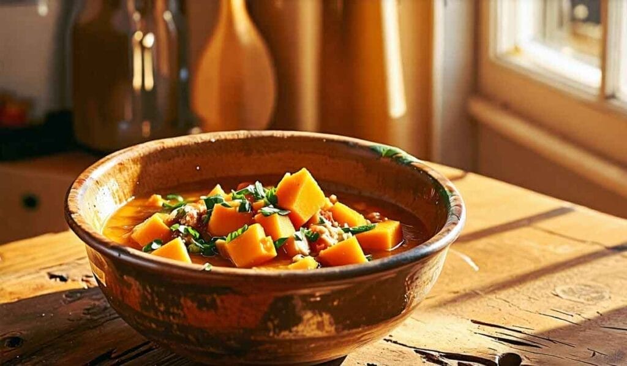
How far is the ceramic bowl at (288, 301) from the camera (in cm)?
79.4
